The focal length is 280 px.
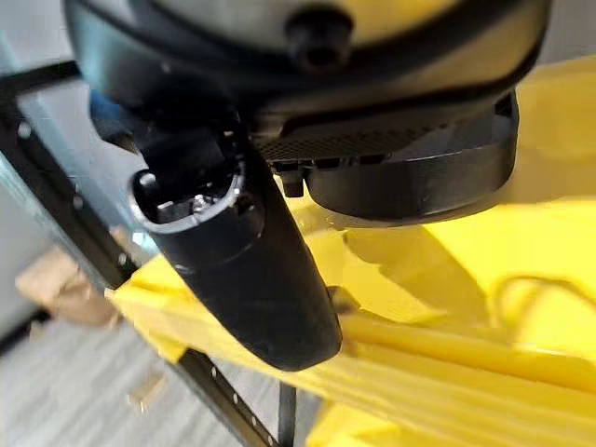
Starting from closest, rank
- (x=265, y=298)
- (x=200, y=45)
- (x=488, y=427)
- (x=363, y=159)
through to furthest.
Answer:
(x=200, y=45), (x=265, y=298), (x=488, y=427), (x=363, y=159)

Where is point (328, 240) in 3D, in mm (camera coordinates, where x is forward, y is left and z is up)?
(175, -20, -7)

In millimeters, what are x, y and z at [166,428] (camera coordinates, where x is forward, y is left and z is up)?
(811, 374, -576)

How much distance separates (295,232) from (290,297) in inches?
0.61

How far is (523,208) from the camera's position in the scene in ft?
0.47

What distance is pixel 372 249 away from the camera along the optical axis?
15.6 centimetres

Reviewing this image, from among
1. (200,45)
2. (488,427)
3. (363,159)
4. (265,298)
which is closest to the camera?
(200,45)

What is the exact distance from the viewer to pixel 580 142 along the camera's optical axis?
16.9 cm

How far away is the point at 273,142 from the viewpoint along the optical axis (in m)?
0.07

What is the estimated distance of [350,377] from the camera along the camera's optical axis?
0.12 meters

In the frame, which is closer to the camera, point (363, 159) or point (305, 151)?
point (305, 151)

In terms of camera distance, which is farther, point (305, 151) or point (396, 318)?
point (396, 318)

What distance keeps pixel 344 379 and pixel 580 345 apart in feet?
0.27

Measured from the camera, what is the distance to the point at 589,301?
99 millimetres

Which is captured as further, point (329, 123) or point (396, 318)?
point (396, 318)

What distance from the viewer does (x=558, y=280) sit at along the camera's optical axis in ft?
0.36

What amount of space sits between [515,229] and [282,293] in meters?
0.13

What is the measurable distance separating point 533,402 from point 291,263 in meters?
0.08

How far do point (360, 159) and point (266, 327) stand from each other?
107mm

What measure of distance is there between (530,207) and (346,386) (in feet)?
0.42

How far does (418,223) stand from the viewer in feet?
0.52

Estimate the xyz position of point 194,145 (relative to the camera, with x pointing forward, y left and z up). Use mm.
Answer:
(53, 19, 16)

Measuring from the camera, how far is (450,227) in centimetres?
14.8
